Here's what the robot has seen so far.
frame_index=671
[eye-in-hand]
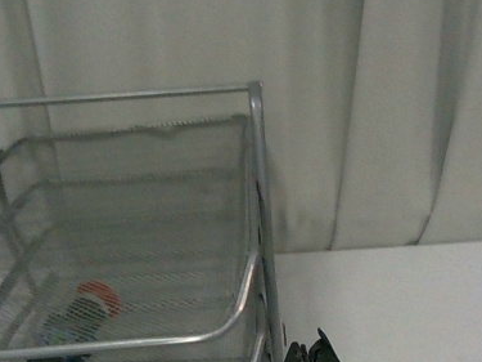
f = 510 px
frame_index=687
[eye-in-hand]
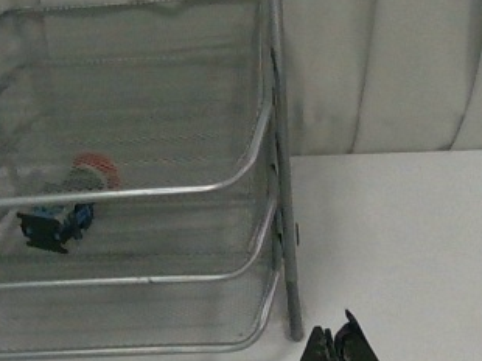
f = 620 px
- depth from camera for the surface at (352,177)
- 68.4 centimetres
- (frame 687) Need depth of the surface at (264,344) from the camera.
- 46.8 centimetres
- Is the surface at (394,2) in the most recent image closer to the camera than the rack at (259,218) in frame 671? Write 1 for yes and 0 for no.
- 0
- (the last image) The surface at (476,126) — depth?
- 69.9 centimetres
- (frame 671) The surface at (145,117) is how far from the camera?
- 58.0 centimetres
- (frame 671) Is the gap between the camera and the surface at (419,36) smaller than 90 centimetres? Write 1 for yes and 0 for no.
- 1
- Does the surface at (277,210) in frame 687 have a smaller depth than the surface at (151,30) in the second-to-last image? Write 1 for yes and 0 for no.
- 1
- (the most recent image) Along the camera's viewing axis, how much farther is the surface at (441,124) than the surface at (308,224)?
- 9.6 centimetres
